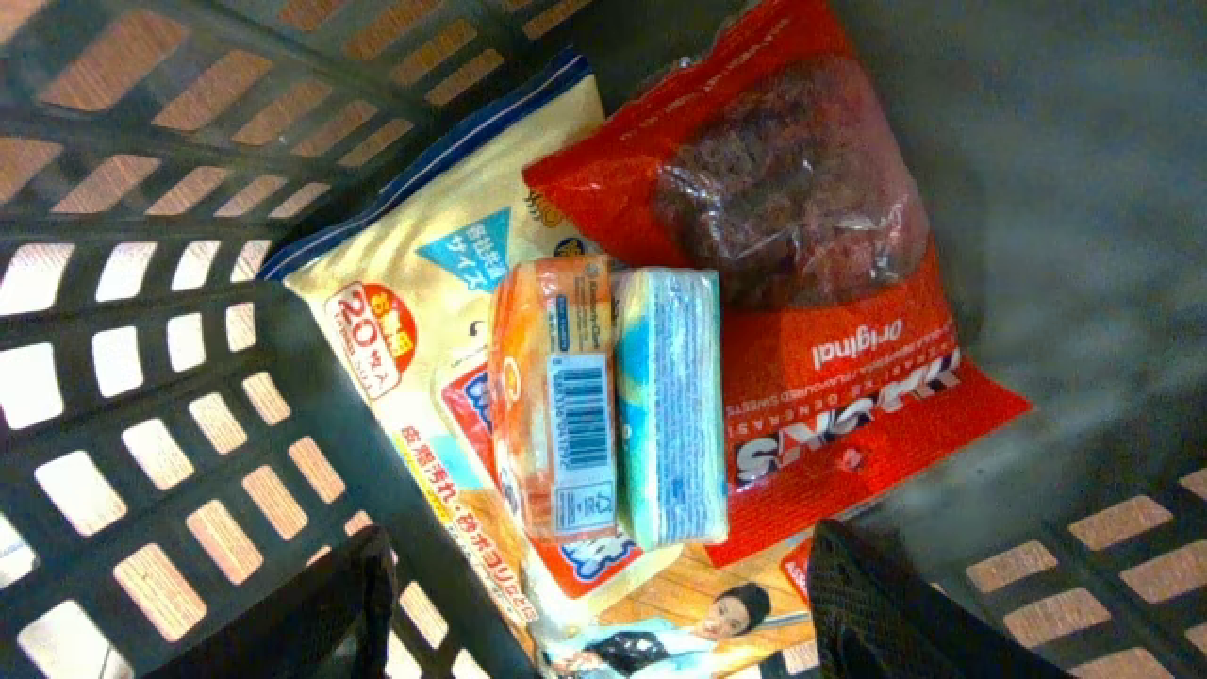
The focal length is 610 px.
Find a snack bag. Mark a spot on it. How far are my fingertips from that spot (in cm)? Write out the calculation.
Where the fingertips would meet: pixel (601, 558), depth: about 9.5 cm
Snack bag: pixel (740, 178), depth: about 18.3 cm
Forward = object depth - fingertip depth = 18.3 - 9.5 = 8.8 cm
Right of the fingertips: about 4.1 cm
Down from the fingertips: about -8.2 cm
Total distance = sqrt(forward^2 + right^2 + down^2) = sqrt(8.8^2 + 4.1^2 + (-8.2)^2) = 12.7 cm
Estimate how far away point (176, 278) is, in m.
0.181
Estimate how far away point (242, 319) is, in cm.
21.4
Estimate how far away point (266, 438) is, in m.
0.211
